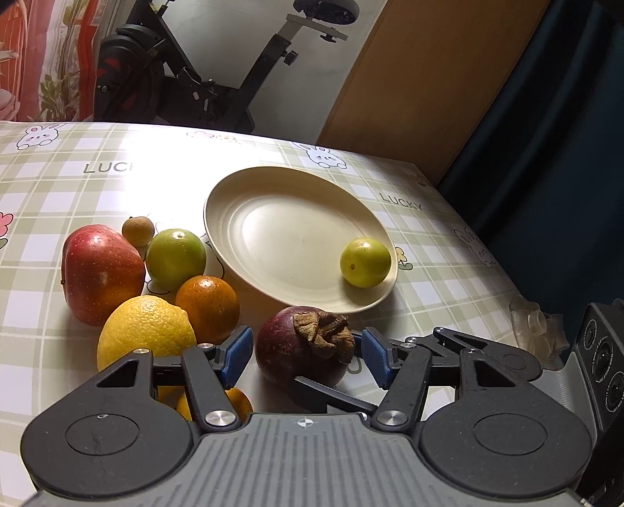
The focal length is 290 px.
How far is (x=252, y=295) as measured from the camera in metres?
0.231

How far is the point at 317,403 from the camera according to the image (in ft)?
0.468

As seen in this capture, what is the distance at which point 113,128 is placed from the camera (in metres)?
0.316

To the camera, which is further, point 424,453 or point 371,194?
point 371,194

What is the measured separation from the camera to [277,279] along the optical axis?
0.811 feet

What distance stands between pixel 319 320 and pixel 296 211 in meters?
0.187

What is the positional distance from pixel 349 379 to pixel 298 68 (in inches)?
49.88

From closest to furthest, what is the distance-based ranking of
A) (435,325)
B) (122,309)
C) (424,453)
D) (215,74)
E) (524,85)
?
1. (424,453)
2. (122,309)
3. (435,325)
4. (524,85)
5. (215,74)

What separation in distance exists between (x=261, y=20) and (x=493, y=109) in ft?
3.183

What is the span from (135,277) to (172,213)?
0.380 feet

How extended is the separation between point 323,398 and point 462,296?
0.932 ft

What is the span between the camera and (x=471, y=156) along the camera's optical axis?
1.881 ft

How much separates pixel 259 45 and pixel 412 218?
106.9cm

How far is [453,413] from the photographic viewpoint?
57 millimetres

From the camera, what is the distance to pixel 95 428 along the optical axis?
0.152 feet

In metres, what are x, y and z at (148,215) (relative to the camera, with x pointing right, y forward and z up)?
(-0.149, 0.243, 0.045)

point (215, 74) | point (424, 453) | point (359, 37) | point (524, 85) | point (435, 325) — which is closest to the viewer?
point (424, 453)

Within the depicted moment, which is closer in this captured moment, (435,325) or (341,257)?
(341,257)

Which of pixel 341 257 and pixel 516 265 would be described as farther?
pixel 516 265

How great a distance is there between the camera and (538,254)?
0.420 meters

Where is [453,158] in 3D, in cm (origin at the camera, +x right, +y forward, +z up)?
(35.9, 61.6, 25.7)

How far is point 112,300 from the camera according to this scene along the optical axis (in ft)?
0.459

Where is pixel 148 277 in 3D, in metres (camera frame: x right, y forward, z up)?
(-0.120, 0.199, -0.011)
